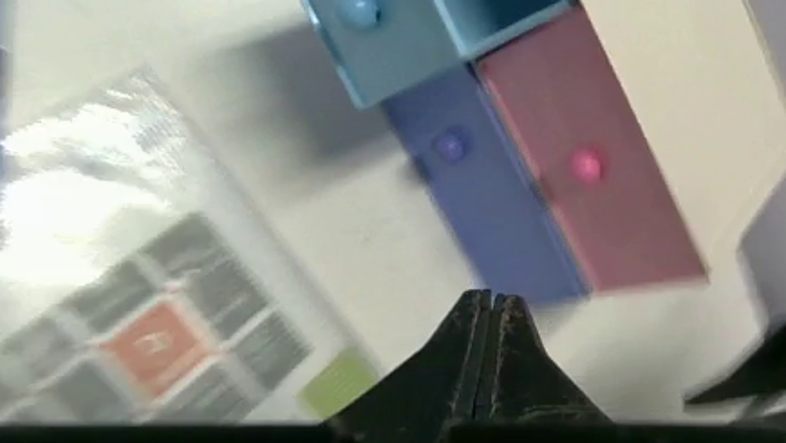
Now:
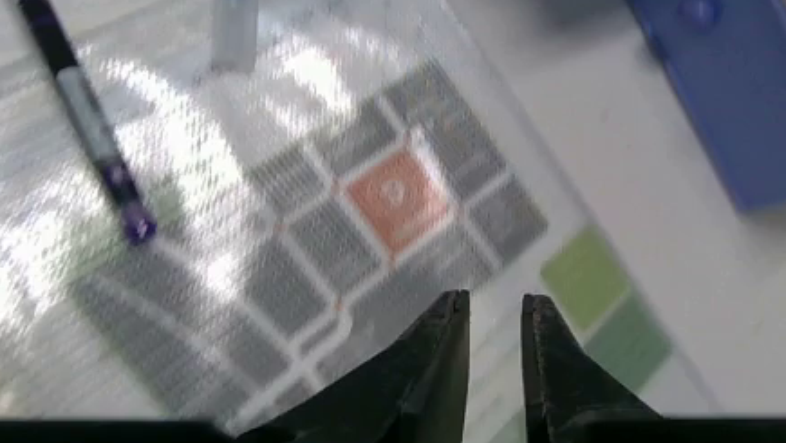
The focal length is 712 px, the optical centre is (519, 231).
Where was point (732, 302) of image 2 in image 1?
hidden
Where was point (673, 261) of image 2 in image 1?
hidden
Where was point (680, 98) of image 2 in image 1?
[442, 212]
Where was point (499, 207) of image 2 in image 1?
[263, 340]
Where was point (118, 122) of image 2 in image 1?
out of view
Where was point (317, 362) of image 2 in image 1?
out of view
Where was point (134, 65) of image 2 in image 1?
out of view
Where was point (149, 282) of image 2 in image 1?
out of view
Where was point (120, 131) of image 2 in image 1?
out of view
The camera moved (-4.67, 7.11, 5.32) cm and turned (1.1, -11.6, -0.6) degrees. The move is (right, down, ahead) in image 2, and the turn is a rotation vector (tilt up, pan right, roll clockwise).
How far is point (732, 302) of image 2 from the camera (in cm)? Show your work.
Same point in image 1: hidden, so can't triangulate
Depth by eye ≈ 39.1 cm
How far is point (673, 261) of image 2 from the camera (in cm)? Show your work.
Same point in image 1: hidden, so can't triangulate
Depth by eye ≈ 37.2 cm
